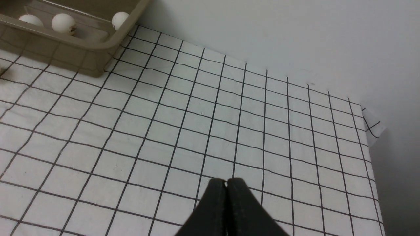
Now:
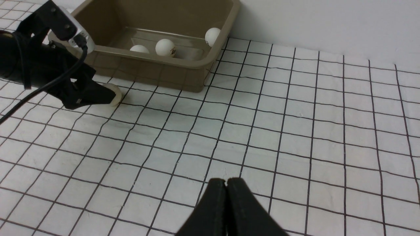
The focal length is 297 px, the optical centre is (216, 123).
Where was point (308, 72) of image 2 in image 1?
[213, 73]
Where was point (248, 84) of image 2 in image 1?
[153, 76]
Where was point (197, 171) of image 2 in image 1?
[84, 162]
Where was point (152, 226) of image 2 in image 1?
[22, 220]
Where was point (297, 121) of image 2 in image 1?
[197, 118]
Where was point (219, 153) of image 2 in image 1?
[112, 144]
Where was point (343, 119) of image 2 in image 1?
[238, 120]
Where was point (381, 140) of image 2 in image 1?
[268, 142]
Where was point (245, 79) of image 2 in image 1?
[151, 71]
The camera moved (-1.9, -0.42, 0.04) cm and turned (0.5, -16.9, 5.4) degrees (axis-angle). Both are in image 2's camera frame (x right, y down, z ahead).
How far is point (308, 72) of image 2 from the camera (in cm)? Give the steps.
In image 1: (213, 73)
Lens distortion: small
With the camera's turn undone = (213, 73) rotated by (-0.5, 16.9, -5.4) degrees = (298, 70)
Parallax in x = 298 - 308 = -10 px
Pixels from centre = 298 - 216 = 82 px
Depth = (focal length * move right - pixels from centre * move ahead) / parallax = (297 * (-1.9) - 82 * 0.04) / (-10) = (-564.3 - 3.28) / (-10) = -567.58 / (-10) = 56.8 cm
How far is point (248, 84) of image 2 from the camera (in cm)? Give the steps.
In image 1: (153, 76)
Lens distortion: small
With the camera's turn undone = (153, 76) rotated by (-0.5, 16.9, -5.4) degrees = (238, 81)
Parallax in x = 238 - 248 = -10 px
Pixels from centre = 238 - 216 = 22 px
Depth = (focal length * move right - pixels from centre * move ahead) / parallax = (297 * (-1.9) - 22 * 0.04) / (-10) = (-564.3 - 0.88) / (-10) = -565.18 / (-10) = 56.5 cm
